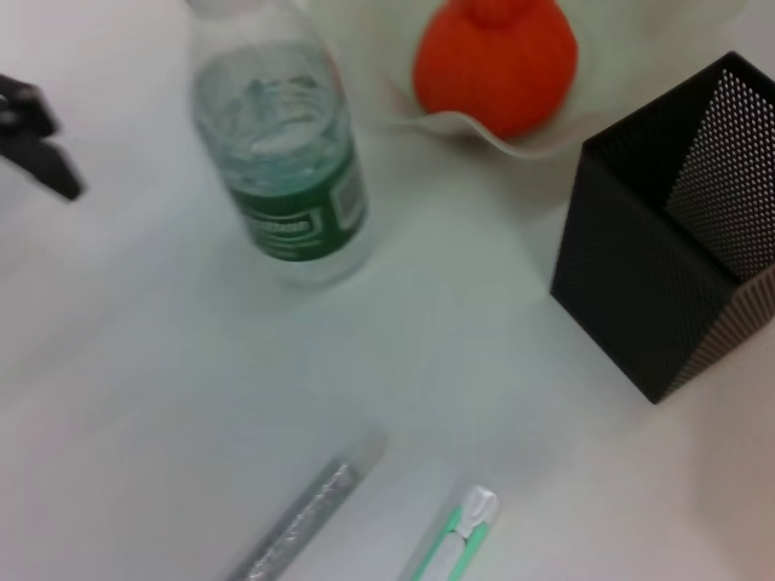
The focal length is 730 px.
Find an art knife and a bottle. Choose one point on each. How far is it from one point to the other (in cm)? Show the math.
Art knife: pixel (454, 546), depth ≈ 29.8 cm
Bottle: pixel (281, 145), depth ≈ 27.8 cm
Offset in the image plane ≈ 17.2 cm
Depth offset = 29.8 − 27.8 = 2.0 cm
Straight-line distance = √(offset in the image plane² + depth offset²) = √(17.2² + 2.0²) = 17.3 cm
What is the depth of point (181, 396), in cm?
34.2
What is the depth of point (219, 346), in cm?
35.3
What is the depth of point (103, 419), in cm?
34.0
